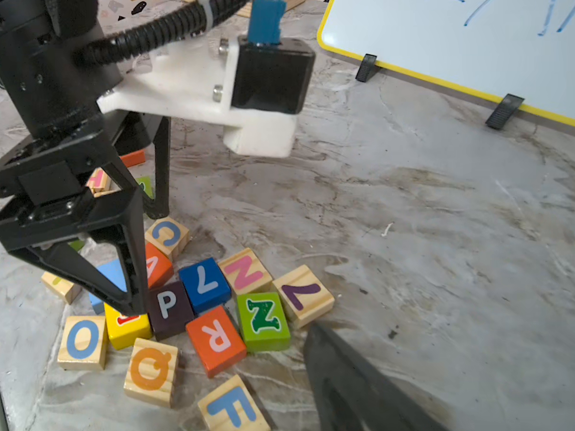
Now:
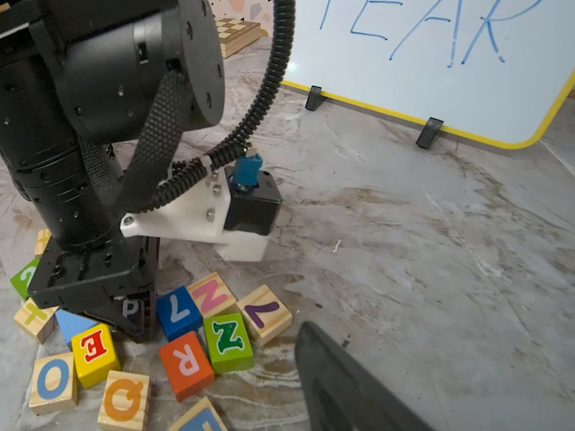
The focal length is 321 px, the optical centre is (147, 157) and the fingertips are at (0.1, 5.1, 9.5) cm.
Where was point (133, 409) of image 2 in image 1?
[160, 379]
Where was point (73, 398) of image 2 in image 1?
[100, 362]
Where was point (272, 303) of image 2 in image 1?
[312, 284]
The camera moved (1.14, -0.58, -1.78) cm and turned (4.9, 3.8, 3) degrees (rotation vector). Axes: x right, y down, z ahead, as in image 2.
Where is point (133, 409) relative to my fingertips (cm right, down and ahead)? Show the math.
In image 1: (160, 379)
Lens distortion: small
Without the rotation = (160, 379) rotated by (-4.9, -3.8, -3) degrees = (152, 421)
Shift in x = 152 - 133 = 19 px
Pixels from centre = 152 - 147 = 5 px
Depth = (focal length · move right - pixels from centre · move ahead) / shift = (321 · 1.14 - 5 · (-1.78)) / 19 = (365.94 - (-8.9)) / 19 = 374.84 / 19 = 19.7 cm
Right of the camera ≈ -0.8 cm
Down from the camera ≈ 14.4 cm
Offset = (right, down, depth) - fingertips = (-0.8, 14.4, 19.7) - (0.1, 5.1, 9.5) = (-0.9, 9.3, 10.2) cm
Between the fingers? no
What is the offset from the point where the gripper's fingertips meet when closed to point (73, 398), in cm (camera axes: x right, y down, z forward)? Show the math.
In image 1: (100, 362)
Lens distortion: small, but non-square pixels can throw off triangulation
Depth ≈ 22.0 cm
Right of the camera ≈ -5.1 cm
Down from the camera ≈ 15.5 cm
Offset = (right, down, depth) - fingertips = (-5.1, 15.5, 22.0) - (0.1, 5.1, 9.5) = (-5.2, 10.4, 12.5) cm
Between the fingers? no
